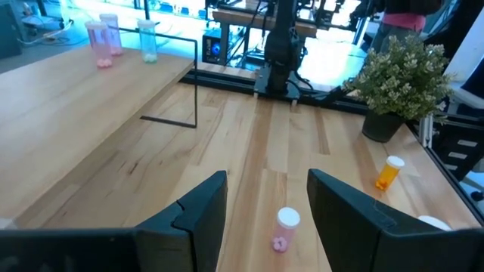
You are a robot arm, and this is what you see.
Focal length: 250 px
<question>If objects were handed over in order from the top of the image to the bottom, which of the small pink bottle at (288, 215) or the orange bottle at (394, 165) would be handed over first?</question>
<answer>the orange bottle</answer>
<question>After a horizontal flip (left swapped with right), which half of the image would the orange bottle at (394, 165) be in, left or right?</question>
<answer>left</answer>
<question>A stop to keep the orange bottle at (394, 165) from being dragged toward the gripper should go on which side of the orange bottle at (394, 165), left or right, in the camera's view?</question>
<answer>left</answer>
